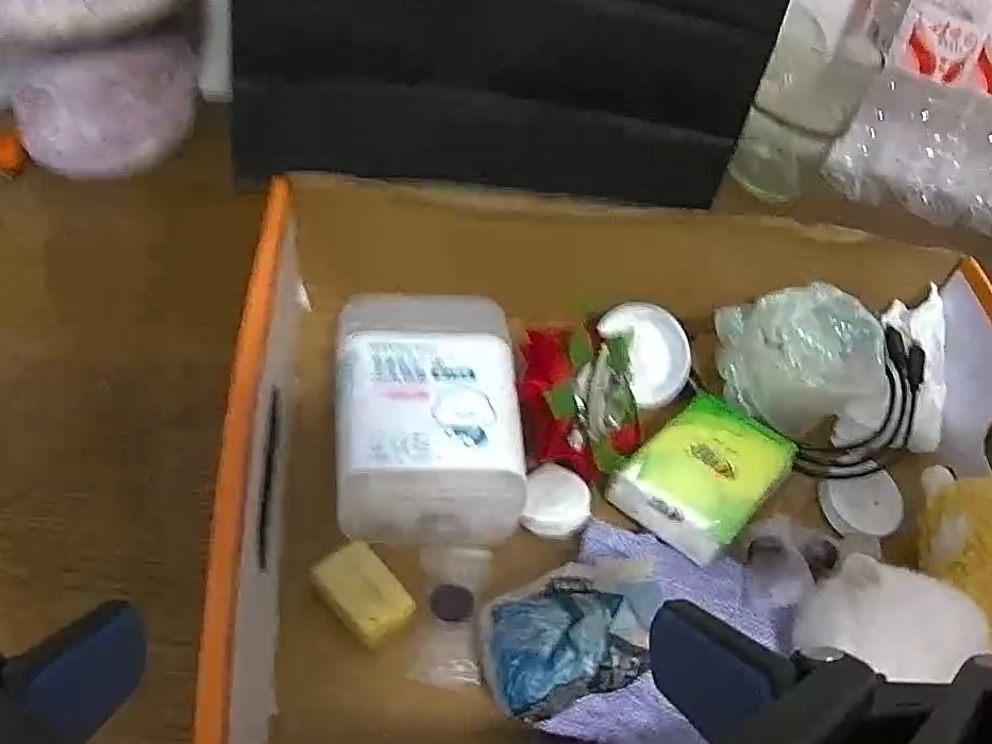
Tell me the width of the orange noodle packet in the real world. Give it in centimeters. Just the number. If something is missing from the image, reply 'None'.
None
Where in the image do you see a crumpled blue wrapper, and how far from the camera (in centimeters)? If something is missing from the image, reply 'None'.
558,641, 23.3 centimetres
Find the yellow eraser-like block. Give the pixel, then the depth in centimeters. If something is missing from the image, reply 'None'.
364,593, 26.3 centimetres
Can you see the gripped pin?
No
